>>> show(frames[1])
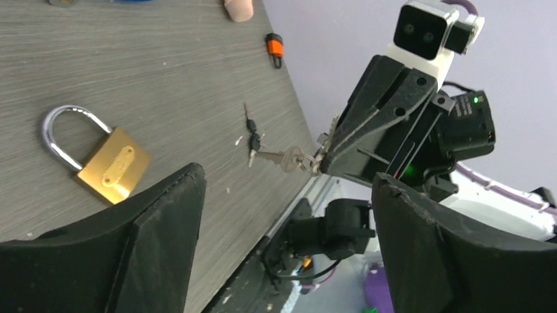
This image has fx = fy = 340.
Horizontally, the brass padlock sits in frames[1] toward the left.
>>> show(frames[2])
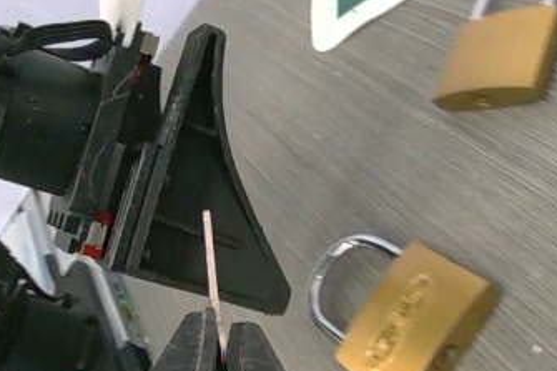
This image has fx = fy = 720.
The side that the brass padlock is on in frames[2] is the right.
